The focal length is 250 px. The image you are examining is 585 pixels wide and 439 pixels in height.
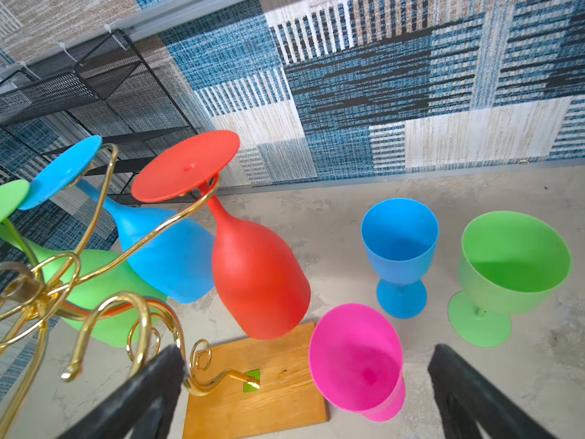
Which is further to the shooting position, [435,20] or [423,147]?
[423,147]

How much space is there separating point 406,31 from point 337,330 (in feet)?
1.389

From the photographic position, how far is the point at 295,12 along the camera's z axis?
0.407m

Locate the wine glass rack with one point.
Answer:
[213, 384]

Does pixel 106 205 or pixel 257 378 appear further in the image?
pixel 257 378

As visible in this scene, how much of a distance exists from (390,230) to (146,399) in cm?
31.3

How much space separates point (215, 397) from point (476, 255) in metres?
0.405

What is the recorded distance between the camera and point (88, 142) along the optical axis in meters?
0.234

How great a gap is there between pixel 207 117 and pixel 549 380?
2.354 ft

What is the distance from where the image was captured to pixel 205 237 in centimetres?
30.2

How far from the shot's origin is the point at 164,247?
0.267 meters

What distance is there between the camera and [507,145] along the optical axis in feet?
1.532

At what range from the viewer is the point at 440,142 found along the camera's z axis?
502mm

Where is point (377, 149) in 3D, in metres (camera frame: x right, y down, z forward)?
(0.190, -0.144, 0.553)

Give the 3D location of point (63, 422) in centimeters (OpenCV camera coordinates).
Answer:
(-40.4, 33.7, 48.1)

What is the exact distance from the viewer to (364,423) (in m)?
0.324

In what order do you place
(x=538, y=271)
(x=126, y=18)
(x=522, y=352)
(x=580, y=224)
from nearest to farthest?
(x=538, y=271) → (x=522, y=352) → (x=580, y=224) → (x=126, y=18)

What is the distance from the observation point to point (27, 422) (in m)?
0.509
